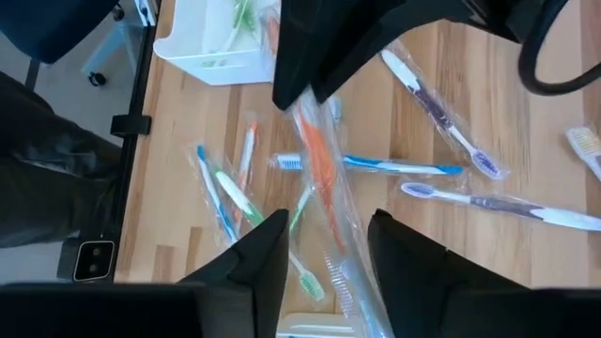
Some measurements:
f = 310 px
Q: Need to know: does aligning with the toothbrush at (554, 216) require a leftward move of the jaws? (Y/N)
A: N
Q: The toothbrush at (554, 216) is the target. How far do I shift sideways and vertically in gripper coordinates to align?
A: Right 21.9 cm, down 7.9 cm
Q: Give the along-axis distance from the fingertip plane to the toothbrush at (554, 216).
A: Roughly 14.6 cm
